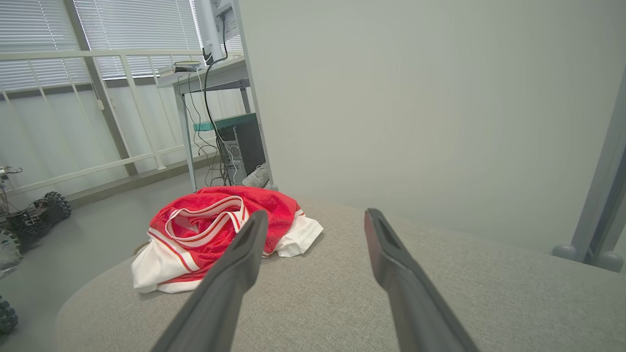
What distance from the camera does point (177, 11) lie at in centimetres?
218.1

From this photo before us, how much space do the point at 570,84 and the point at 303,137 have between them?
25.63 inches

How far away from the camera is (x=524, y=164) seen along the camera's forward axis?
481 mm

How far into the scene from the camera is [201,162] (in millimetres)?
2321

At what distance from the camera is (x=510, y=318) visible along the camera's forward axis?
0.21 metres

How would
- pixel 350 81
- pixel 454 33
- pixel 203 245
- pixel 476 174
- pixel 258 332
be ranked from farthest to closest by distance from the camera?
pixel 350 81 > pixel 476 174 > pixel 454 33 > pixel 203 245 > pixel 258 332

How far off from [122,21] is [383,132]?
2.64 m

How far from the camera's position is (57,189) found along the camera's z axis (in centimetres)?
204.7

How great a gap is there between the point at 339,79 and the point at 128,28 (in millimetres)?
2454

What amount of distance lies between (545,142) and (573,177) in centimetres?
8.4

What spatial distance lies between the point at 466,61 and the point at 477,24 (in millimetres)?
66

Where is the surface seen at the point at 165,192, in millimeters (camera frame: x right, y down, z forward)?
(-1393, -24, 2269)

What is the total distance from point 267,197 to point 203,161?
2.19 m

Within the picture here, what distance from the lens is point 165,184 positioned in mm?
2541

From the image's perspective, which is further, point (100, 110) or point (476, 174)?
point (100, 110)

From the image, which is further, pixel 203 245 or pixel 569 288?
pixel 203 245

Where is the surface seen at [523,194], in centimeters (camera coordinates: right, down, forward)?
(45.0, -0.2, 49.9)

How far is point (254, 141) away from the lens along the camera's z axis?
1564 millimetres

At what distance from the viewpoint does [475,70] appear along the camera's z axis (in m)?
0.48

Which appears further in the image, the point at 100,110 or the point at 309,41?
the point at 100,110

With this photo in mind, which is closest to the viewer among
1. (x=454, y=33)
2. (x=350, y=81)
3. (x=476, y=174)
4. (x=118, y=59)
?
(x=454, y=33)

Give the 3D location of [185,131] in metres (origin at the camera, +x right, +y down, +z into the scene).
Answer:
(-0.840, -0.421, 1.580)

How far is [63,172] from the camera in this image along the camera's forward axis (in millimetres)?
2044
